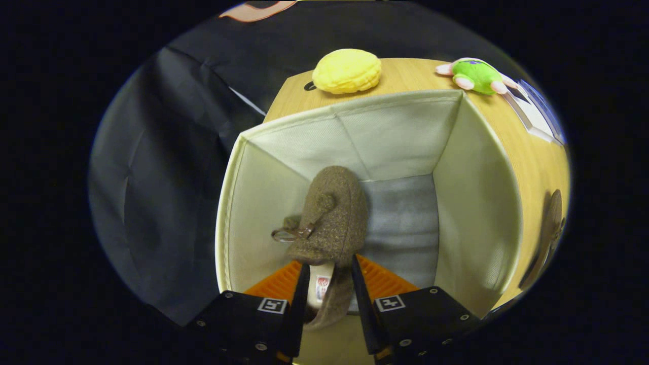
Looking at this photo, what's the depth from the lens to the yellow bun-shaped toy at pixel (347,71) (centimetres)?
Depth: 24.2 centimetres.
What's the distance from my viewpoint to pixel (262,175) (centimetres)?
About 15.7 centimetres.
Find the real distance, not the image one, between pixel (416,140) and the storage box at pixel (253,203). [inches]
Straight line: 6.4 inches.
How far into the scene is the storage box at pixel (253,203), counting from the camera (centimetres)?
Its depth is about 14.5 centimetres.
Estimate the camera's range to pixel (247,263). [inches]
Approximately 4.9 inches.
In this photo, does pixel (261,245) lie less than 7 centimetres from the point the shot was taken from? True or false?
False
